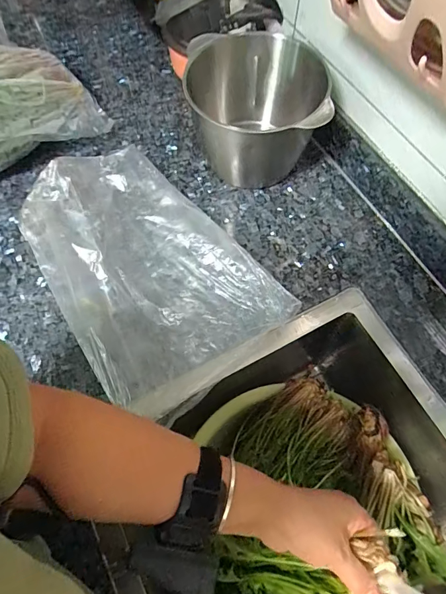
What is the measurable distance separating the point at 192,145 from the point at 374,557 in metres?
0.58

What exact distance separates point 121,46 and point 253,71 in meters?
0.32

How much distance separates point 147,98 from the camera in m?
0.65

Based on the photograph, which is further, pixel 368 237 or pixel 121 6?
pixel 121 6

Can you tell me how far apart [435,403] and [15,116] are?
2.280ft

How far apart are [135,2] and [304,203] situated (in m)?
0.57

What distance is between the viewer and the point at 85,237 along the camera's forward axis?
489mm

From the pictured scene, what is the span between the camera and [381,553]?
31.8cm

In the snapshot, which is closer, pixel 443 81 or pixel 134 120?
pixel 443 81

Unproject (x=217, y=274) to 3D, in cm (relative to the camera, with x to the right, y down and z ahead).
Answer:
(-0.7, -2.9, 49.0)

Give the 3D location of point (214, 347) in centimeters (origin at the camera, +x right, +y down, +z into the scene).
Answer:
(-1.0, 6.1, 45.4)

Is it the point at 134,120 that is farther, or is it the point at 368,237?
the point at 134,120

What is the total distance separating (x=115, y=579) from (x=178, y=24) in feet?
2.47

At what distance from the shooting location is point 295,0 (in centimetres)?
55.0

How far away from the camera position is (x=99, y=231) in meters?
0.50

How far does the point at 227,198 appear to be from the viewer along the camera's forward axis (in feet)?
1.85

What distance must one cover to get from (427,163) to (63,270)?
0.49 m

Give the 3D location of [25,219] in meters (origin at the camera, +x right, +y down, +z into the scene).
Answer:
(-0.267, -0.104, 0.507)

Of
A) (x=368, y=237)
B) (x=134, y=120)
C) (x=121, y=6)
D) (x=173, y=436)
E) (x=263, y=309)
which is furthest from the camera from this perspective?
(x=121, y=6)

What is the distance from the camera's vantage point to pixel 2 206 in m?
0.57

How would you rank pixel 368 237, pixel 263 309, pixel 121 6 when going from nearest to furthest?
pixel 263 309 < pixel 368 237 < pixel 121 6

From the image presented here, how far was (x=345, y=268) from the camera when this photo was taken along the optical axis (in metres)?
0.52

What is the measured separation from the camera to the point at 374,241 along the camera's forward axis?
534 millimetres
